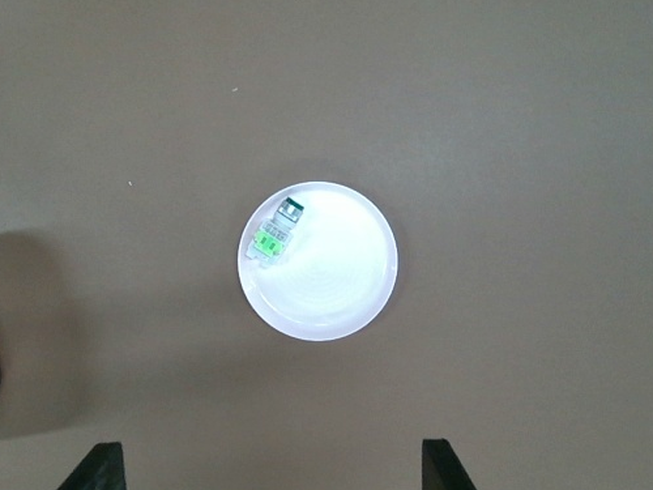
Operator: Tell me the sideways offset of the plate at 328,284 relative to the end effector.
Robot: Right 3.9 cm
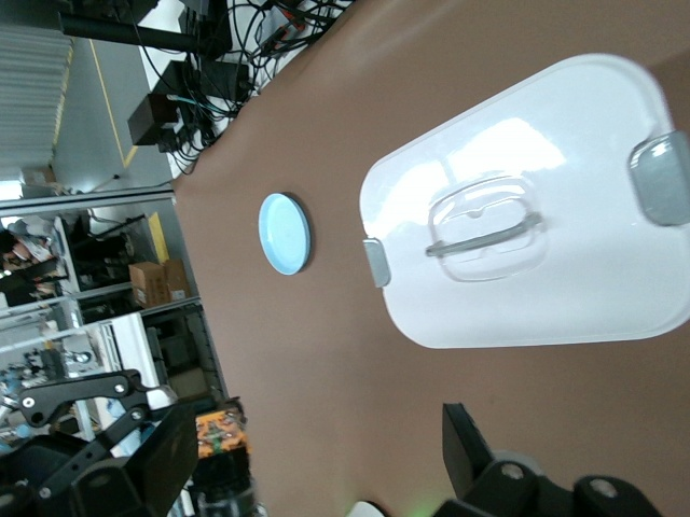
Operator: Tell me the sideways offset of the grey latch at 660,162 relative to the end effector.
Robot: Right 23.9 cm
